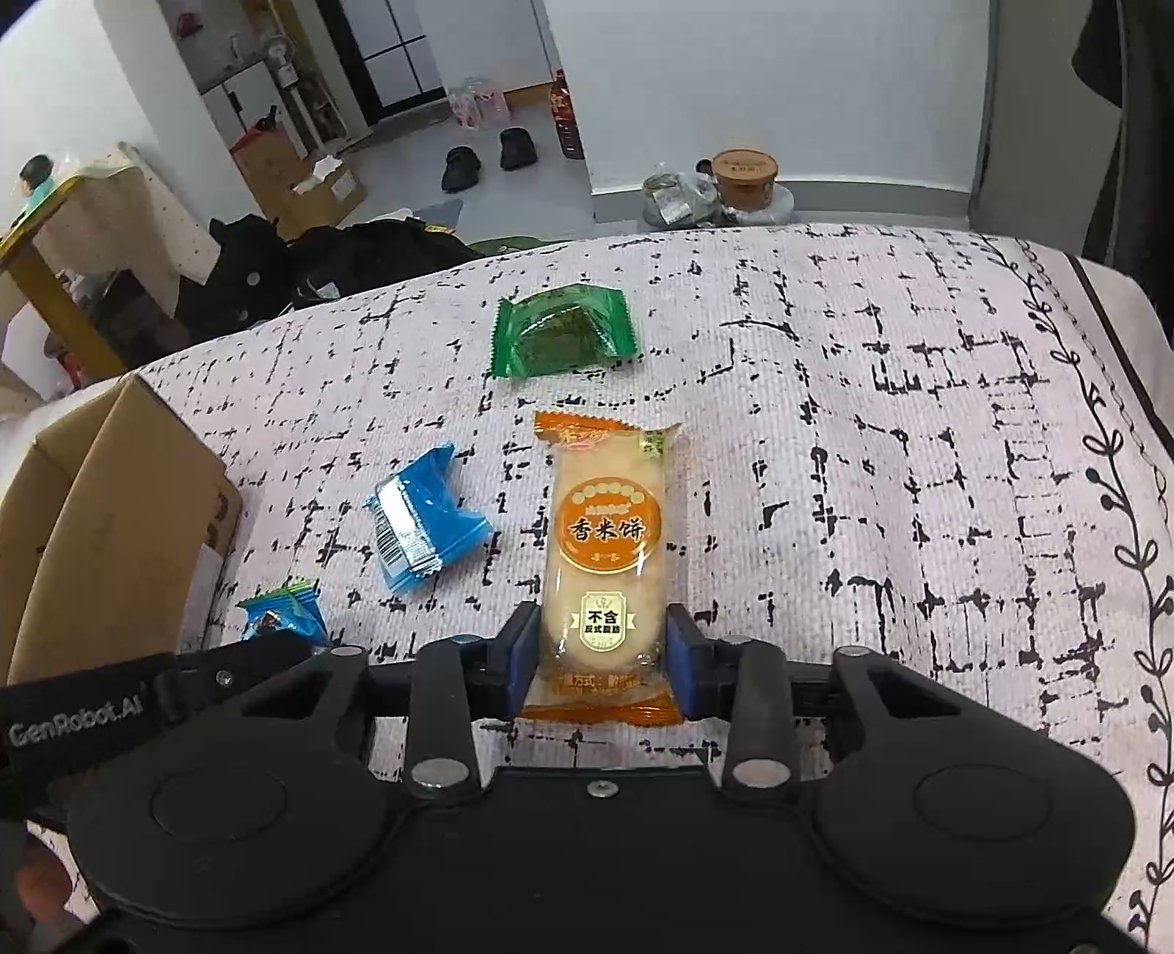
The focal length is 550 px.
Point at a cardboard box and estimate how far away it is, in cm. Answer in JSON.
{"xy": [152, 528], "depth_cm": 18.3}
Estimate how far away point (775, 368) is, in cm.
18.9
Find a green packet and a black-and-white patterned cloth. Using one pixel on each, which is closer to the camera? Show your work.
Green packet: at (572, 326), depth ≈ 22.1 cm
Black-and-white patterned cloth: at (919, 459), depth ≈ 17.3 cm
Depths: 17.3 < 22.1
Answer: black-and-white patterned cloth
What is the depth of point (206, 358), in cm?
35.2
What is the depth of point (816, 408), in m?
0.177
